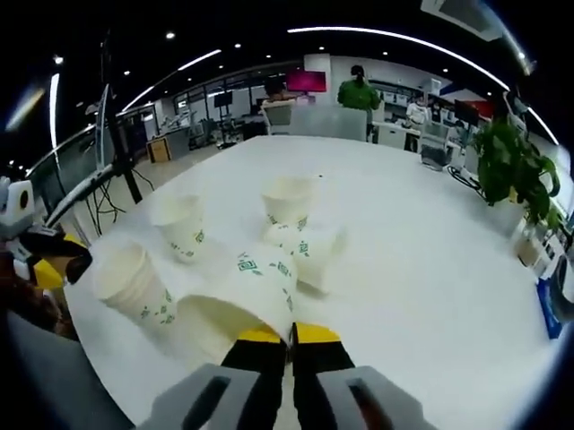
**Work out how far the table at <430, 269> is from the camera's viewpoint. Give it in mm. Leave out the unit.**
217

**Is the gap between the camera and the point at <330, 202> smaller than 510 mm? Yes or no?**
yes

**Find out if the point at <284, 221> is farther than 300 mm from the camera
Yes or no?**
no

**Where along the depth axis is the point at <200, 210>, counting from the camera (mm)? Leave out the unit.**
238

